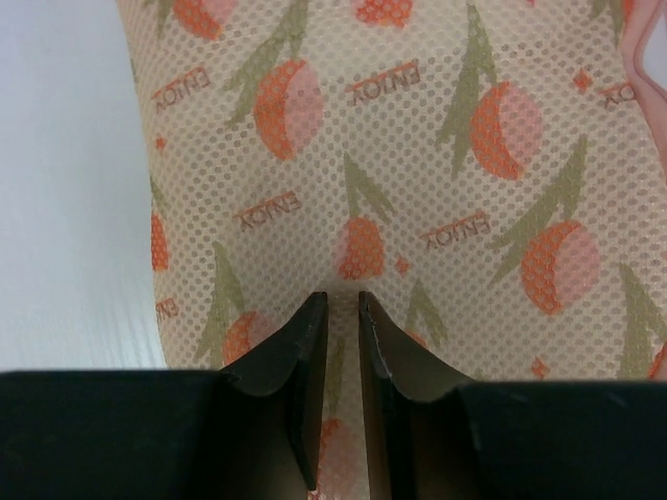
Prompt: What depth does the camera see pixel (418, 338) at? Answer in millimetres.
Response: I'd estimate 134 mm.

Prompt: What's the depth of pixel (50, 293) in this frame? Answer in millimetres.
Response: 157 mm from the camera.

Prompt: Please compute the straight-line distance between pixel (313, 215) and pixel (318, 164). Answer in millimetres.
Response: I get 16 mm.

